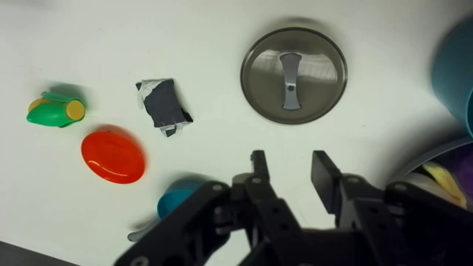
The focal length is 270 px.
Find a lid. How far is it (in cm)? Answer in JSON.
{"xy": [294, 65], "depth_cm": 28.8}
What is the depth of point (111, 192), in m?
0.45
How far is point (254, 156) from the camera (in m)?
0.16
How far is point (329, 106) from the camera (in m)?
0.30
